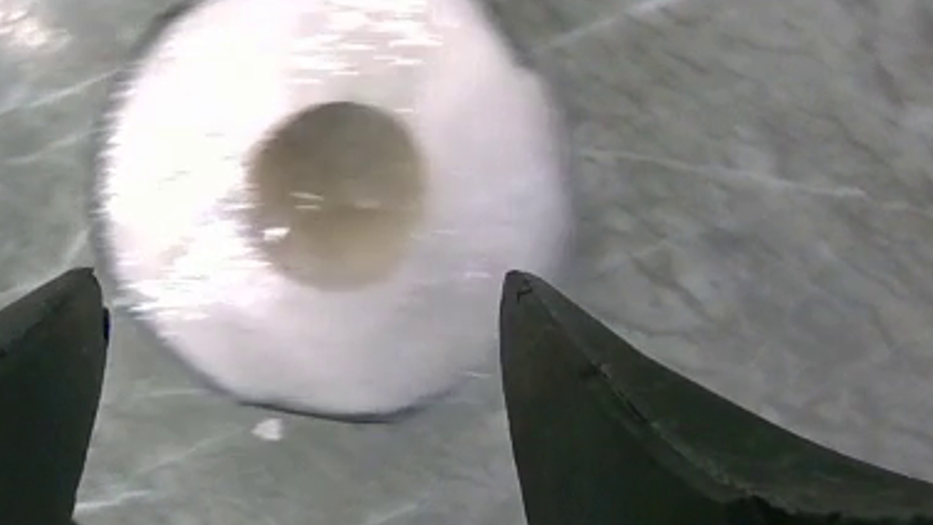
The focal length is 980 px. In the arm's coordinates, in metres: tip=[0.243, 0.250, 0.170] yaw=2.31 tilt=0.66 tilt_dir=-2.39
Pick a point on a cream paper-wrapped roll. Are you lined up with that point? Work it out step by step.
Cream paper-wrapped roll: at (332, 154)
Going straight down, the gripper lands at: (310, 215)
Gap right in the picture ~ 0.004 m
Gap up in the picture ~ 0.012 m
Picture right, in the arm's axes = (cos(yaw), sin(yaw)) = (cos(2.31), sin(2.31)) = (-0.674, 0.739)
Picture up, in the arm's axes = (-sin(yaw), cos(yaw)) = (-0.739, -0.674)
Move = gap right * picture right + gap up * picture up = 0.004 * (-0.674, 0.739) + 0.012 * (-0.739, -0.674) = (-0.012, -0.005) m
Target = tip + move = (0.243, 0.250) + (-0.012, -0.005) = (0.231, 0.245) m
Length of the move = sqrt((-0.012)**2 + (-0.005)**2) = 0.013 m
Lined up (within 0.02 m)? 0.013 < 0.02, so yes
